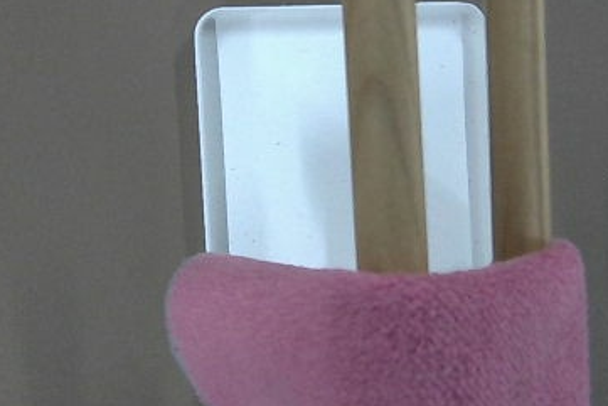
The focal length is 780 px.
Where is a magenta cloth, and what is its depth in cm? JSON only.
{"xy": [378, 395], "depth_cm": 14.5}
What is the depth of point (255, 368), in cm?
16.2
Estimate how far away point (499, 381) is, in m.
0.14
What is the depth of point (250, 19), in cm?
27.8
